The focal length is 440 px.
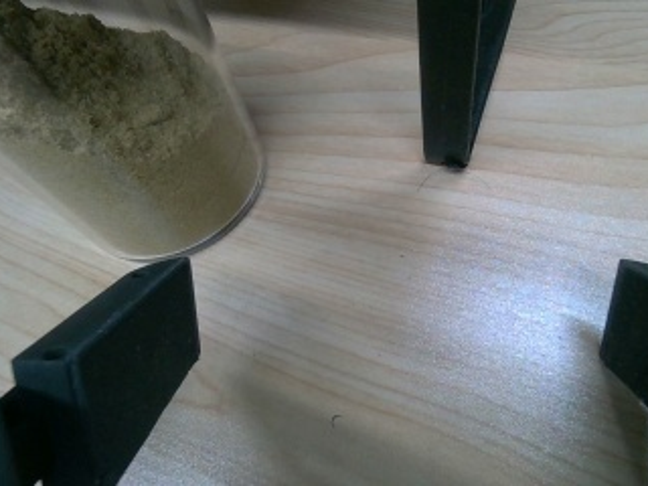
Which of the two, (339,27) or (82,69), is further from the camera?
(339,27)

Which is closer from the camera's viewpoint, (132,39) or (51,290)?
(132,39)

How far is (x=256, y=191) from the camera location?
0.12 metres

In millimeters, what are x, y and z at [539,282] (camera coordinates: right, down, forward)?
(47, 9, 92)

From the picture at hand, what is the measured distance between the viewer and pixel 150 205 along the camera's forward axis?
0.10 meters

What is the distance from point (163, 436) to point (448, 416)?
5.8 cm

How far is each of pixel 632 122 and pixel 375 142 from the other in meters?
0.07

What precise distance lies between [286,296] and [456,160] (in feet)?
0.18

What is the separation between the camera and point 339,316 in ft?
0.32

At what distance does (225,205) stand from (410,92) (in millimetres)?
63

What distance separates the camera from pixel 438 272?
98 millimetres

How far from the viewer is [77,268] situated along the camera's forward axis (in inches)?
4.77

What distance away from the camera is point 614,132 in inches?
4.19

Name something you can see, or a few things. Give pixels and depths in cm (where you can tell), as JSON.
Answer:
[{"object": "pale wood worktop", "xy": [414, 252], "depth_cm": 10.2}, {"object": "powder-filled glass jar", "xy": [116, 130]}, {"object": "black shelf leg", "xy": [456, 77], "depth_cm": 8.6}]

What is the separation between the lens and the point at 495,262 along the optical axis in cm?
9.6

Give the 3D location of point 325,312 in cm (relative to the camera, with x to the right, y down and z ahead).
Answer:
(0.0, 1.6, 9.9)

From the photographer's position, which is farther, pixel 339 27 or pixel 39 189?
pixel 339 27

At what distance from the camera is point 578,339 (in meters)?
0.08
